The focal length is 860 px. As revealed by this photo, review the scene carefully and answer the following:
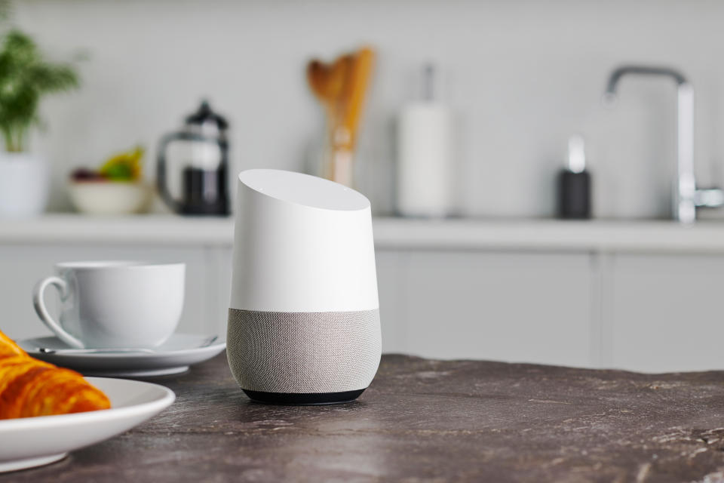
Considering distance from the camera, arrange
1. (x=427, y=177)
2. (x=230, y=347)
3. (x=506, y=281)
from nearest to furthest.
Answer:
(x=230, y=347), (x=506, y=281), (x=427, y=177)

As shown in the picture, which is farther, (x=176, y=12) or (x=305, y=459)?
(x=176, y=12)

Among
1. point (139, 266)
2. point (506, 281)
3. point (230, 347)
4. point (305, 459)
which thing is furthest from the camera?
point (506, 281)

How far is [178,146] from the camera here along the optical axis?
2645 millimetres

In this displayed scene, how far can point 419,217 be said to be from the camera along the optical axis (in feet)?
8.06

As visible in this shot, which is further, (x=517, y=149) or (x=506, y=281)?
(x=517, y=149)

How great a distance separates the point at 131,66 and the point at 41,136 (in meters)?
0.37

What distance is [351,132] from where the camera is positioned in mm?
2547

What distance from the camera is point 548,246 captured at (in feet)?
6.80

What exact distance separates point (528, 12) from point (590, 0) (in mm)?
183

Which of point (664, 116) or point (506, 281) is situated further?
point (664, 116)

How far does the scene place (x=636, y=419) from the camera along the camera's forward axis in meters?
0.61

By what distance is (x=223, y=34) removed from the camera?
2703mm

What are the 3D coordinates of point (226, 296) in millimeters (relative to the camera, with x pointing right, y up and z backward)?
(-336, -137, -2137)

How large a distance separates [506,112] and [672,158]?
0.51 meters

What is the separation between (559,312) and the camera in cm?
206

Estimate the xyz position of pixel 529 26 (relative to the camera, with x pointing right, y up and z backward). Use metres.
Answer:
(0.50, 0.64, -2.59)

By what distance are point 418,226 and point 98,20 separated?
1.34 m

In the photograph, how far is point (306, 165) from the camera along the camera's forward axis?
8.73 ft

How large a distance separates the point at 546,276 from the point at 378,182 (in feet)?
2.46

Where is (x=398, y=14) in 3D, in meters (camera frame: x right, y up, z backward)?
(0.11, 0.69, -2.63)

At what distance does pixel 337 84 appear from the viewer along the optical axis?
8.55 ft

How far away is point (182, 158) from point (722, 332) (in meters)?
1.53
